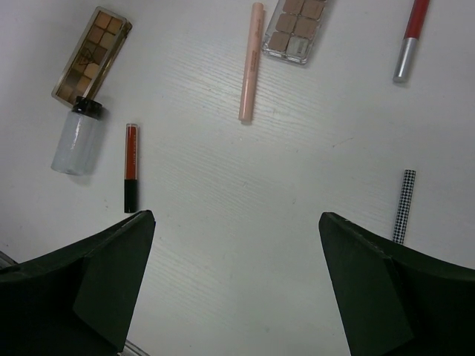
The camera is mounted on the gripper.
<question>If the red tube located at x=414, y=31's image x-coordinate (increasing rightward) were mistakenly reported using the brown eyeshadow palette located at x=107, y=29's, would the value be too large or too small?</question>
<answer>too small</answer>
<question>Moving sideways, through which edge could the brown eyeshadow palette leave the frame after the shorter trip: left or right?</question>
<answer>left</answer>
